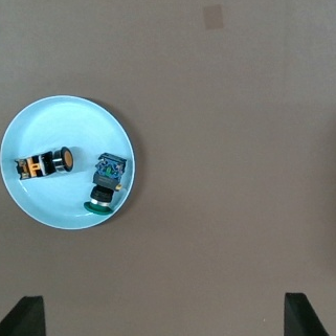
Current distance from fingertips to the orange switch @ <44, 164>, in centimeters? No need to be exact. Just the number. 41
